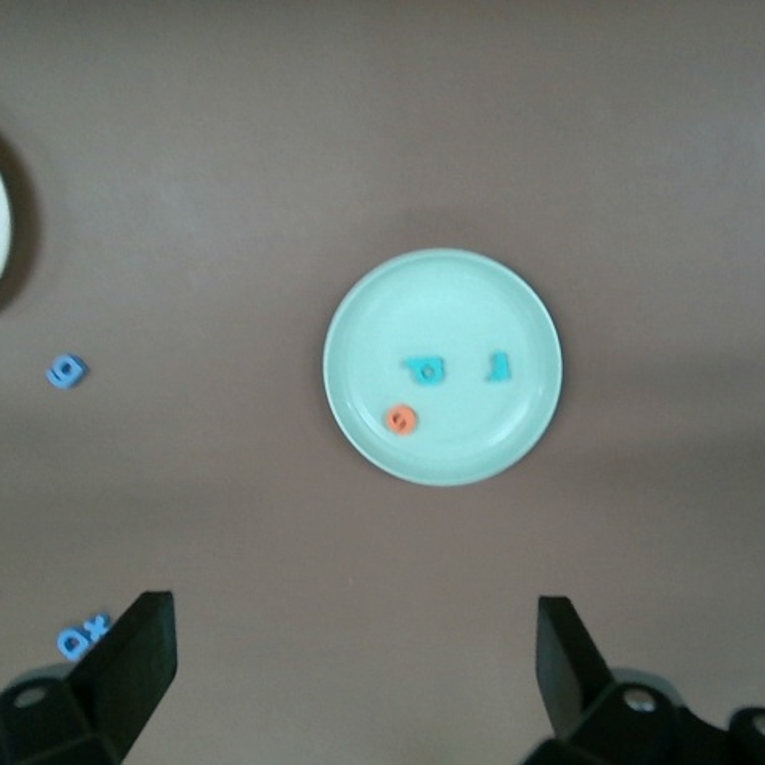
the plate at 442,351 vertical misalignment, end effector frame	up 4.5 cm
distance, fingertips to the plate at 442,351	38.3 cm
